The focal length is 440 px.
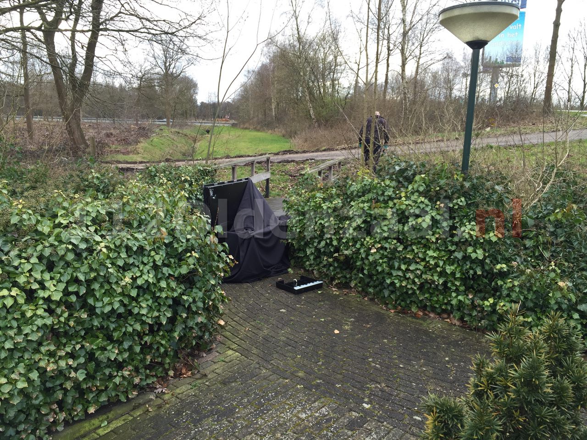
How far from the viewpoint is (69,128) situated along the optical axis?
41.5 feet

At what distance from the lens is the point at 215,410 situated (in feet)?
10.7

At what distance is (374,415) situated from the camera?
3.20 meters

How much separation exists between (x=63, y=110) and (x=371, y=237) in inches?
351

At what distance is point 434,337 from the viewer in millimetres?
4535

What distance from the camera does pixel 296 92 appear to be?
2894cm

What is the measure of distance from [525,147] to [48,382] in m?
8.00

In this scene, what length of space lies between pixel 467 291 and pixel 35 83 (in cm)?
927

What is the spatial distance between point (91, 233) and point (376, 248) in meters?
3.27

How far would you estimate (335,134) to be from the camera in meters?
20.9

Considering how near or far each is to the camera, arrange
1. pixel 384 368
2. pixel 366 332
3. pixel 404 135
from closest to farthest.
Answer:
pixel 384 368, pixel 366 332, pixel 404 135

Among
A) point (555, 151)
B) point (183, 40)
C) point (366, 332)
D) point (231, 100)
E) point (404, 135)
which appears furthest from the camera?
point (183, 40)

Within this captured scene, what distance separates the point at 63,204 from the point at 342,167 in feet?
18.1

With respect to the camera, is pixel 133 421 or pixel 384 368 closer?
pixel 133 421

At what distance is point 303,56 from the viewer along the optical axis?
27.0 m

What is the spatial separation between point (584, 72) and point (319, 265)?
14.4 ft

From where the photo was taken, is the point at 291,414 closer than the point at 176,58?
Yes

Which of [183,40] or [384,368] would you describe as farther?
[183,40]

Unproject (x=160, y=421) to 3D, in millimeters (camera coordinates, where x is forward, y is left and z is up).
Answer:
(3158, 955, -1449)

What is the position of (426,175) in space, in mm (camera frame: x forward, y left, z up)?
(5469, -1659, 557)

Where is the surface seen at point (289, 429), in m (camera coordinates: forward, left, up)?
(3.05, 0.03, -1.45)

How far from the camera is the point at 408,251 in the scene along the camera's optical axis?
17.0ft

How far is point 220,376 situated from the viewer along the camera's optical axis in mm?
3764
